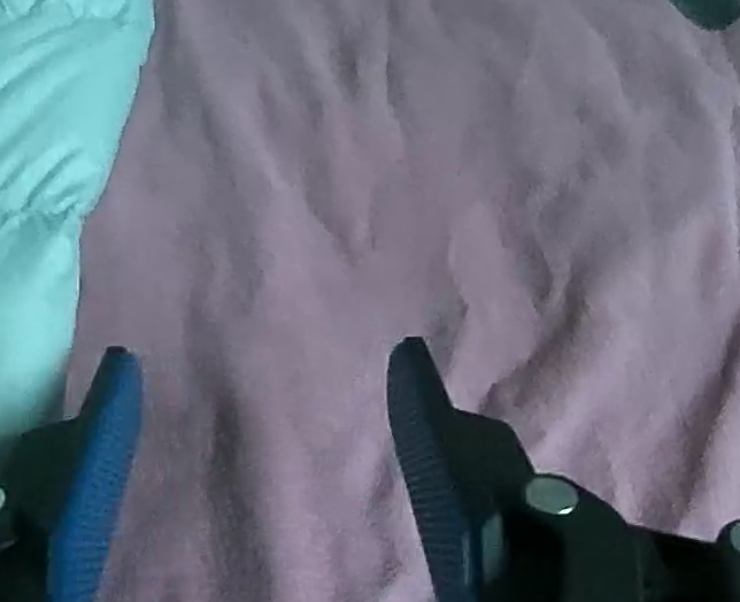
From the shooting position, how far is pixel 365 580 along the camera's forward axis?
14.2 centimetres

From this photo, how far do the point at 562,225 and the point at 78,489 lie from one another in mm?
146

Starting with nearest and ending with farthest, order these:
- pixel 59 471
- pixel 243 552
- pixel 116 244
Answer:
1. pixel 59 471
2. pixel 243 552
3. pixel 116 244

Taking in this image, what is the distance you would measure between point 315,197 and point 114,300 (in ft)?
0.194

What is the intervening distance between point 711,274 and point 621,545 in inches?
5.29

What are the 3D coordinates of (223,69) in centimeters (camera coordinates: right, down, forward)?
(-4.4, -7.0, 20.3)

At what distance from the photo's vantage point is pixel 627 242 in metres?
0.187

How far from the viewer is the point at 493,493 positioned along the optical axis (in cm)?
8.5

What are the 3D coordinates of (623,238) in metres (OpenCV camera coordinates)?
(0.071, -0.015, 0.188)

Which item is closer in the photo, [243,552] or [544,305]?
[243,552]

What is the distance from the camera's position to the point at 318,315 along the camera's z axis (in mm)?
171

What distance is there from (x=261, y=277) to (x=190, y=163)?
0.041m

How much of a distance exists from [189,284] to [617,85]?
150 mm

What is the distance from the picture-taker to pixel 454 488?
8.6cm

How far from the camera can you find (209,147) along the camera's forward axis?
0.189 meters

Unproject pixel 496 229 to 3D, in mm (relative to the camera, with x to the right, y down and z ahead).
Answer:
(34, -18, 186)

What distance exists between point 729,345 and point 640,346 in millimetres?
29

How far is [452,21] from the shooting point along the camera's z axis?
220 millimetres

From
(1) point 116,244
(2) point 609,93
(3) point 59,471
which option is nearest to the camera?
(3) point 59,471

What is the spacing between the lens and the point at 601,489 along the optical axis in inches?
6.14

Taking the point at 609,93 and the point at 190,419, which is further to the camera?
the point at 609,93

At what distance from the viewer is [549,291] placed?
0.587 feet

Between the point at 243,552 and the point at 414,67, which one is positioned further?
the point at 414,67
